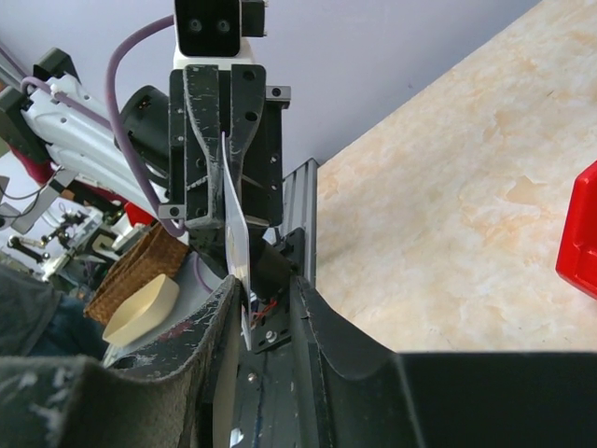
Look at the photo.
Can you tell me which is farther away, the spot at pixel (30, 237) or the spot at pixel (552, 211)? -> The spot at pixel (30, 237)
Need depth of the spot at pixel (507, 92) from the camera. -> Roughly 18.8 inches
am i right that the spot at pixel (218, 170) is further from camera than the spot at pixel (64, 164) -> No
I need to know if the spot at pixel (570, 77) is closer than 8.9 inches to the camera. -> No
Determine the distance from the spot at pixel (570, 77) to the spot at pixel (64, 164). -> Roughly 22.2 inches
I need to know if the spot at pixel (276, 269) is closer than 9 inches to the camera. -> No
